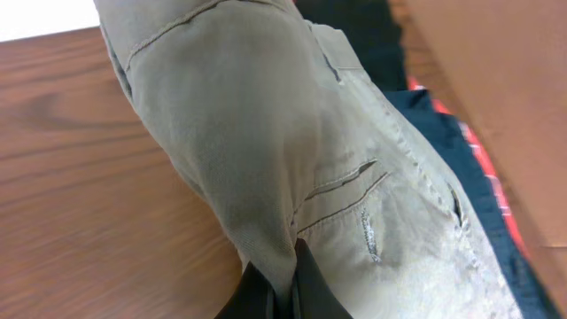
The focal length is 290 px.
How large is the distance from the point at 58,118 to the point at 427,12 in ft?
1.489

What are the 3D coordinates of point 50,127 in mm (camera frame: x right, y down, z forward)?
(-200, -27, 247)

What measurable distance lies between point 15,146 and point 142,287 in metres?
0.158

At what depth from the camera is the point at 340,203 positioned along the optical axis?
236 mm

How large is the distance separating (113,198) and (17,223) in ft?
0.227

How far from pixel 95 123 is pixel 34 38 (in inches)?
3.60

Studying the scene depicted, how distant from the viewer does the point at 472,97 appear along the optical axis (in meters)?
0.380

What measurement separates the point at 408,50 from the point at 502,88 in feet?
0.404

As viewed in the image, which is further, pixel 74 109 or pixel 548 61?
pixel 548 61

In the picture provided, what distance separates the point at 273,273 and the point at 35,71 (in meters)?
0.303

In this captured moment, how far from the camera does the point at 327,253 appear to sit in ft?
0.742

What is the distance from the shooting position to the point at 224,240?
0.255 meters

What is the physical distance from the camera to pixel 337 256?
0.740 feet

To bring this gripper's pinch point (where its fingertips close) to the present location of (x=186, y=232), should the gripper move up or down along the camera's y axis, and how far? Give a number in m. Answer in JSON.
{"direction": "down", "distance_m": 0.030}

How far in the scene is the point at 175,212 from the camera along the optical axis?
0.252 metres

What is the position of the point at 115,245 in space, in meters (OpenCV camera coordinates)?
(-0.136, 0.072, 0.234)

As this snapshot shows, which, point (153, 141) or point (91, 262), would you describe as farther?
point (153, 141)

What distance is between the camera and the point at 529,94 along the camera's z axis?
33.6cm

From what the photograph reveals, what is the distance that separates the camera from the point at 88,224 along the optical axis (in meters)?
0.234

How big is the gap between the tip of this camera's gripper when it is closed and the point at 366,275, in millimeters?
155

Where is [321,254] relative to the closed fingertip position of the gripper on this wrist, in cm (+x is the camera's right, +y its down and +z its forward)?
(3.2, 4.1, 13.1)

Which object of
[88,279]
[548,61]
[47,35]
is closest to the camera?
[88,279]

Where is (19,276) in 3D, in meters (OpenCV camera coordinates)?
(-0.196, 0.088, 0.214)

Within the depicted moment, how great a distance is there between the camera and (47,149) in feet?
0.792

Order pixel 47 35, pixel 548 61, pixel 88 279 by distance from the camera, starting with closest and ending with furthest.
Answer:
pixel 88 279 → pixel 47 35 → pixel 548 61

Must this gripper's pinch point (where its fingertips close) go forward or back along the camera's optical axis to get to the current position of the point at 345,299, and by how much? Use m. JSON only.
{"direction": "forward", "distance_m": 0.123}
